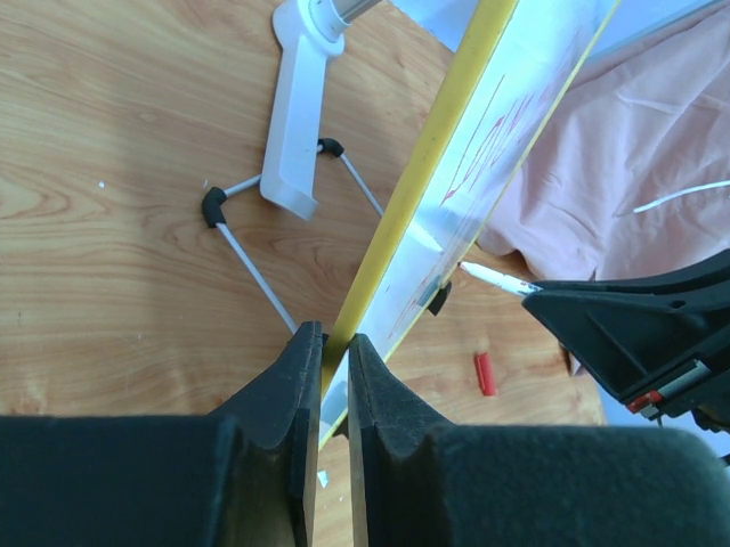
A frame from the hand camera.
[request] distance camera the spot at <495, 504>
In millimetres, please. No need to be exact. Reply in plain English.
[reply] Relative to the camera, the spot at <495, 504> sits at a depth of 32 mm.
[request] Camera-to-spot at <711, 116> range, in millimetres? No need to be exact. Reply in plain English.
[reply] Along the camera's viewing axis, the spot at <711, 116> is 570 mm out.
[request] Work out which of the spot at <227, 225> and the spot at <381, 304> is closer to the camera. Reply in plain English.
[reply] Of the spot at <381, 304> and the spot at <227, 225>, the one nearer the lens is the spot at <381, 304>.
[request] Tell me the distance between the spot at <381, 304> and the spot at <313, 137>. In millimetres, please. No need to be exact. Reply in plain English.
[reply] The distance from the spot at <381, 304> to the spot at <313, 137> is 232 mm.
